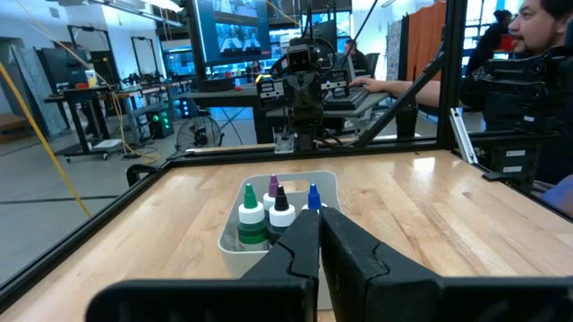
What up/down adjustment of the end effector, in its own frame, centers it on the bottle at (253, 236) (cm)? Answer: Down: 12.3 centimeters.
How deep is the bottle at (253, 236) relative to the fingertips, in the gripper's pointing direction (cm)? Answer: 16.9 centimeters.
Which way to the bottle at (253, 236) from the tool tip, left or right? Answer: Left.
